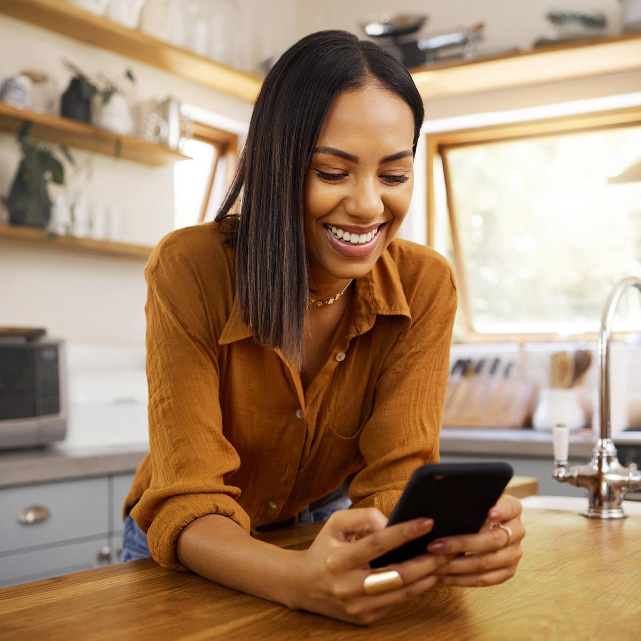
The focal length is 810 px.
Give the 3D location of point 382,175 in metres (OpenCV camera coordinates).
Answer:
(0.09, -0.20, 1.11)

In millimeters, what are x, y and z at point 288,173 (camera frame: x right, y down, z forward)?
(-44, -202, 1105)

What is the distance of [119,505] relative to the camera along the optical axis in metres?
2.28

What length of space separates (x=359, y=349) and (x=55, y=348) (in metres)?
1.51

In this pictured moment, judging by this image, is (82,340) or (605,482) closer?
(605,482)

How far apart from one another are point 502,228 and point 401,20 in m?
1.09

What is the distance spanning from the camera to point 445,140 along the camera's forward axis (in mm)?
4043

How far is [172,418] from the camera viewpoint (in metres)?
1.04

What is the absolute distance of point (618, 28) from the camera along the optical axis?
3.36 metres

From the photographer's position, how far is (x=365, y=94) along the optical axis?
1.09m

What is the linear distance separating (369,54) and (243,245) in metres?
0.33

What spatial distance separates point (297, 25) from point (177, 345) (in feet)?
11.7

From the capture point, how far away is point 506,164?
3916 mm

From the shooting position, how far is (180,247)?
3.83 ft

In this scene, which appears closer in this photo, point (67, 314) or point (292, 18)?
point (67, 314)

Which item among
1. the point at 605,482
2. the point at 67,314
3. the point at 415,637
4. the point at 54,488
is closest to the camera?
the point at 415,637

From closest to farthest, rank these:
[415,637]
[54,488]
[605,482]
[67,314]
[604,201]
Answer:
[415,637], [605,482], [54,488], [67,314], [604,201]

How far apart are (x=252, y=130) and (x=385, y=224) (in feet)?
0.78

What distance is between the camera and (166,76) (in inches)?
137

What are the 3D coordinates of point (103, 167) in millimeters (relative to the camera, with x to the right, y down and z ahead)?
(-860, -606, 3197)

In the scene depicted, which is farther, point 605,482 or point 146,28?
point 146,28

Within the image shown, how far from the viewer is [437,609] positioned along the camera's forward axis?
2.70 feet

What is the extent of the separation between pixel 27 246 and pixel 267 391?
6.54 feet
